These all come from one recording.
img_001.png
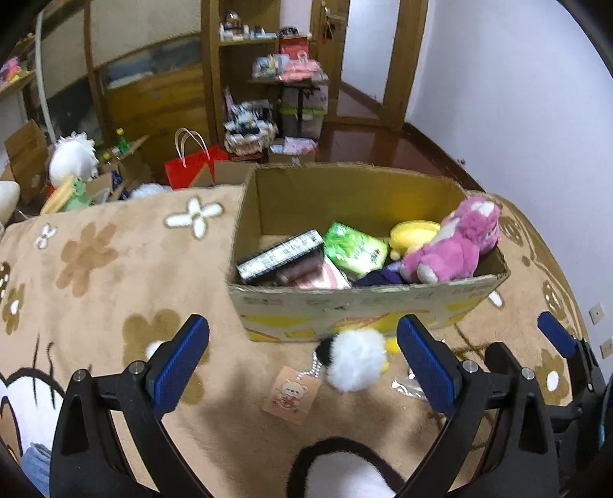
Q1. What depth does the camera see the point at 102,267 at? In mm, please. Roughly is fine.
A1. Maybe 258mm.

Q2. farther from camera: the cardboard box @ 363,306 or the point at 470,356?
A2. The point at 470,356, by depth.

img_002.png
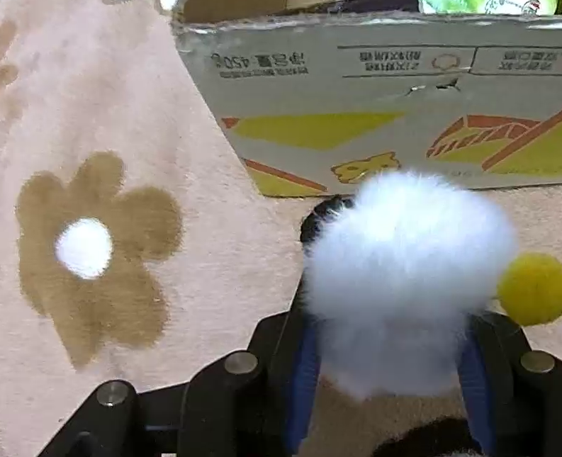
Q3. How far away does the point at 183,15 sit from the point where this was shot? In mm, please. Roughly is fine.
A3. 109mm or so.

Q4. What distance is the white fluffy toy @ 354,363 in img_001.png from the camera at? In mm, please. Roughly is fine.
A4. Estimated at 176mm.

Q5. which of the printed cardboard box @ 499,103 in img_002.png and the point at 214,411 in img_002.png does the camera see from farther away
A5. I think the printed cardboard box @ 499,103 in img_002.png.

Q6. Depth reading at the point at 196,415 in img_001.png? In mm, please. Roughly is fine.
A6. 165mm or so.

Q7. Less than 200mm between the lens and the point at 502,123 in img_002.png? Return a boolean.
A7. true

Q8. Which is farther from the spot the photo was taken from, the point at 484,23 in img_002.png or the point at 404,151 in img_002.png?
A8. The farther one is the point at 404,151 in img_002.png.

